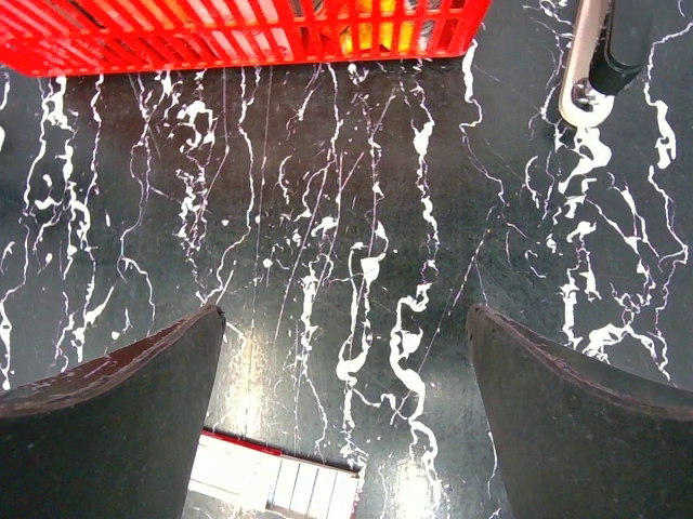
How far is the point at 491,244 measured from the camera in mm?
315

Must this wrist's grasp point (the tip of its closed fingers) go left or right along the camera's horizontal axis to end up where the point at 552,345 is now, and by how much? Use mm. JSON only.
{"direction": "right", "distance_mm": 52}

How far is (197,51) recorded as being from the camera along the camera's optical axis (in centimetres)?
32.0

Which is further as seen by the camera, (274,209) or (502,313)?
(274,209)

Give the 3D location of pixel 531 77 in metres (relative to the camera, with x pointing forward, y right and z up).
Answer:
(0.329, 0.141, 0.146)

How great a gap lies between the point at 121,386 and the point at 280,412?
0.812 ft

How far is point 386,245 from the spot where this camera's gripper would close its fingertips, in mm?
179

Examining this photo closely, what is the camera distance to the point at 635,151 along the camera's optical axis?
313 mm

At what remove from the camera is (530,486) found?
0.099 metres

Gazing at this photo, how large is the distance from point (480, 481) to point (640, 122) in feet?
0.949

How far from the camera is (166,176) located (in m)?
0.350

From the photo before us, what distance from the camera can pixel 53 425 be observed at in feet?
0.210

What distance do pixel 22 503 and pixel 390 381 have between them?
0.867ft

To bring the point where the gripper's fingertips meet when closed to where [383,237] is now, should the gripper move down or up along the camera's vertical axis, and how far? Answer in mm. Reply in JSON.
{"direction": "up", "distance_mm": 40}

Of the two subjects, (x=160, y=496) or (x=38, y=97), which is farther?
(x=38, y=97)

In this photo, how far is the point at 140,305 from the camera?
13.29 inches

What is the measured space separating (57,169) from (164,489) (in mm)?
360

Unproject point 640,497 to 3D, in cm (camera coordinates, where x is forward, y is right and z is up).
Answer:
(6.5, 4.5, -3.6)

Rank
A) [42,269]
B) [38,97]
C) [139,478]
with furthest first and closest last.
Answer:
[38,97], [42,269], [139,478]

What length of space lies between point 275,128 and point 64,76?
0.668ft

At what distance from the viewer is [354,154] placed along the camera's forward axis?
33.5cm

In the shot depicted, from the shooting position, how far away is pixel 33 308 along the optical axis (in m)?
0.347

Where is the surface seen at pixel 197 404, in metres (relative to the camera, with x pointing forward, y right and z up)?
(0.124, -0.045, -0.041)

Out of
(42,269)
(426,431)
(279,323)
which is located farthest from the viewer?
(42,269)

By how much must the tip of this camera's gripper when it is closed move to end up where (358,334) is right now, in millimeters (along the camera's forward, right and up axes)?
(167, 8, -33)

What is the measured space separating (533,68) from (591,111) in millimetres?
57

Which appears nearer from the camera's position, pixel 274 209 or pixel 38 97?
pixel 274 209
